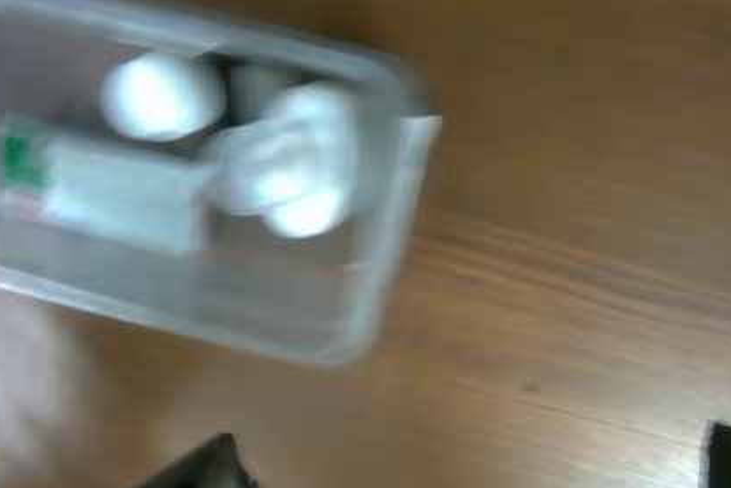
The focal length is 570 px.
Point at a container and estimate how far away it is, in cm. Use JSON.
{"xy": [11, 43], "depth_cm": 34.6}
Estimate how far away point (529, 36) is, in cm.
30.4
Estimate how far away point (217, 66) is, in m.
0.265
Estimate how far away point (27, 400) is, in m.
0.404
